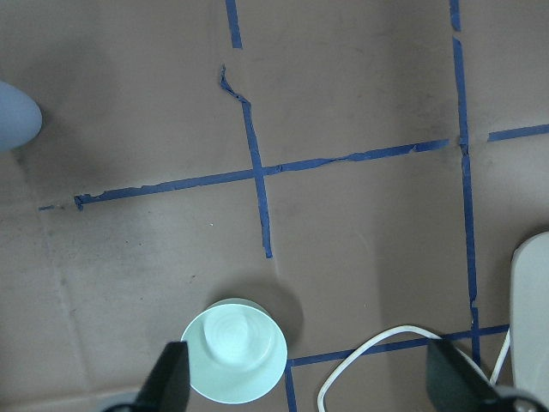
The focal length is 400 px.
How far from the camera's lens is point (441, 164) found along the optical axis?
1.484 ft

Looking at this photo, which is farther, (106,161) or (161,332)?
(161,332)

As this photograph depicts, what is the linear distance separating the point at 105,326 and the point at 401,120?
0.42m

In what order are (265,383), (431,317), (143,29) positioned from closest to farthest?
(143,29) → (265,383) → (431,317)

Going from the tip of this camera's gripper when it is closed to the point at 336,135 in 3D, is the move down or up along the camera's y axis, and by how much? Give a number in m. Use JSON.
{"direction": "up", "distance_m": 0.136}

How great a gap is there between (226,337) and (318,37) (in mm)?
359

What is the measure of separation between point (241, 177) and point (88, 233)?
18.6cm

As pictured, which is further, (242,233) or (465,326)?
(465,326)

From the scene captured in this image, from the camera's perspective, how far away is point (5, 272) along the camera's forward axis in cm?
45.5

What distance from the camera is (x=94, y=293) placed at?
46.3 cm

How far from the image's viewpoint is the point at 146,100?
427 millimetres

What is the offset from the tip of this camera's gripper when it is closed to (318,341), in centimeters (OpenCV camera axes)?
(3.7, 10.9, 32.5)

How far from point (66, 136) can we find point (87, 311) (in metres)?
0.20

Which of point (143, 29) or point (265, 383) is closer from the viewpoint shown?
point (143, 29)

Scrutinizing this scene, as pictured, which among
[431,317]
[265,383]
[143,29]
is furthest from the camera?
[431,317]

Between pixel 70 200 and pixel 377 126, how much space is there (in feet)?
1.16

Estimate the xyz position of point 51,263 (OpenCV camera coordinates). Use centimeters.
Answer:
(-26.2, 7.0, 45.5)

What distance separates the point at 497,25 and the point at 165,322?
1.653ft

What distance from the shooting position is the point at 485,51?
0.43 metres

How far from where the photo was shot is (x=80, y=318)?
0.47m

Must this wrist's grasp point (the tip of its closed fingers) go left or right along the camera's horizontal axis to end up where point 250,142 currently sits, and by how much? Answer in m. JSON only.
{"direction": "left", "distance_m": 0.043}

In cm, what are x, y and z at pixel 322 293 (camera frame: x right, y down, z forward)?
(5.2, 10.7, 47.4)

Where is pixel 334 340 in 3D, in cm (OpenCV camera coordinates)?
(6.7, 16.8, 48.5)

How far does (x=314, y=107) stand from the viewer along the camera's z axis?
17.14 inches

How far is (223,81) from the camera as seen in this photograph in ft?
1.40

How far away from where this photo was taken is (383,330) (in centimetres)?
48.6

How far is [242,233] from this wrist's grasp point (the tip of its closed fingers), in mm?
304
